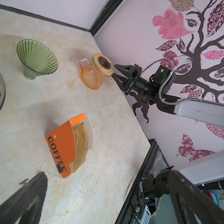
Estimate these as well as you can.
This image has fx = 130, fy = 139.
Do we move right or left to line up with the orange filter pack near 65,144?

left

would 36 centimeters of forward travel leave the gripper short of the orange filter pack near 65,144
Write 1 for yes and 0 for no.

0

